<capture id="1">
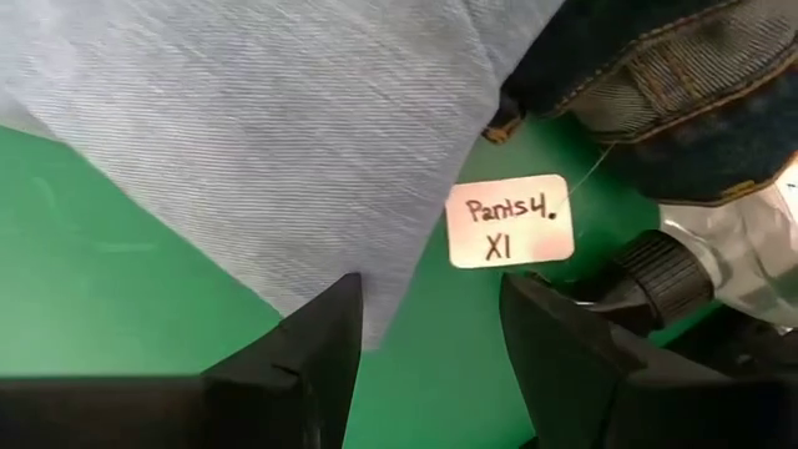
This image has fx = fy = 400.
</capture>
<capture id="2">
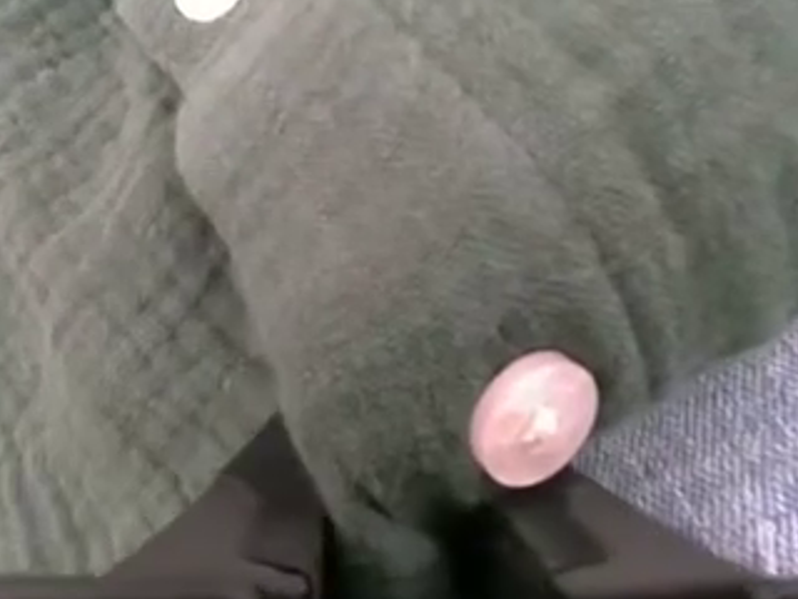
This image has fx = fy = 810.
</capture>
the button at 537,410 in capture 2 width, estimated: 1.3 centimetres
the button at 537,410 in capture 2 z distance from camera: 7.2 centimetres
